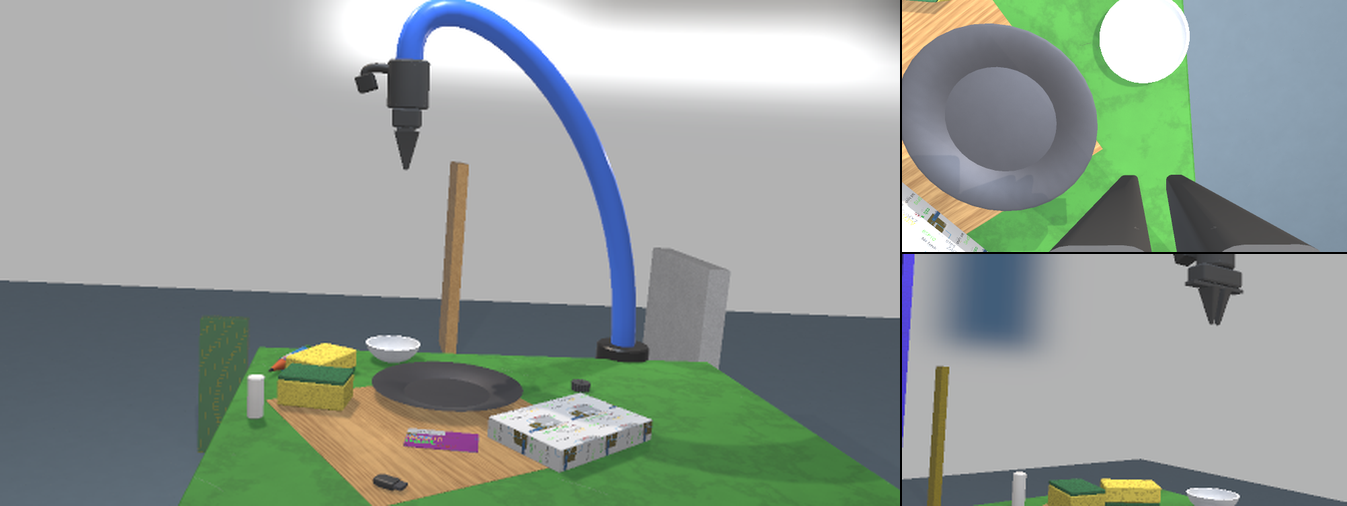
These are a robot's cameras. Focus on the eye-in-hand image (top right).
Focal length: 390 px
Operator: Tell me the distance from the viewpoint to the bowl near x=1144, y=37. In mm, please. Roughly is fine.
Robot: 401
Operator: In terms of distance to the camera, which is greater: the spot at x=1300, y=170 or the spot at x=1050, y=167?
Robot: spot at x=1300, y=170
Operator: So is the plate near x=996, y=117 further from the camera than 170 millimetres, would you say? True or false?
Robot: True.
